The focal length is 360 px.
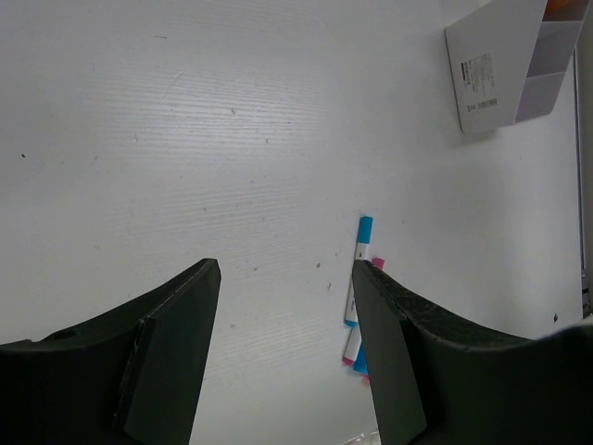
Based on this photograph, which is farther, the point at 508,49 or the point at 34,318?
the point at 508,49

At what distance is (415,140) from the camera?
0.444m

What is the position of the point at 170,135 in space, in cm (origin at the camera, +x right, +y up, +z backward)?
(-10.7, 7.7, -30.3)

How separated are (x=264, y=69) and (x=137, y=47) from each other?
0.366ft

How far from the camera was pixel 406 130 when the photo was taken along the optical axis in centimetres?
43.6

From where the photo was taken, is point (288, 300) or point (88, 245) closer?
point (88, 245)

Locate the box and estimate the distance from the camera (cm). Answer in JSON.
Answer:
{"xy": [496, 65], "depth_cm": 42.2}

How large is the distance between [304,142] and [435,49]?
23.9 cm

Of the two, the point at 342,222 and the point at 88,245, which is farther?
the point at 342,222

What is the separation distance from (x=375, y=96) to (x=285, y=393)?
13.18 inches

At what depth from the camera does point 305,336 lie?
372mm

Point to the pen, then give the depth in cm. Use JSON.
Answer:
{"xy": [363, 243], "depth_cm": 40.1}

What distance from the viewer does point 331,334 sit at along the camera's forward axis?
38.8 centimetres

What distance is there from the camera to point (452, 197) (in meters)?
0.480

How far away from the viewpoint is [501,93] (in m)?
0.426

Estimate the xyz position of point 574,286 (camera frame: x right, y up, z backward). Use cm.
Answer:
(50.3, -10.6, -65.4)

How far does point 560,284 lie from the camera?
62.6 cm

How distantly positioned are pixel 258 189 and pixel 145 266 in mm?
120

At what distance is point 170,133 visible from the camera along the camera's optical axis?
303 mm
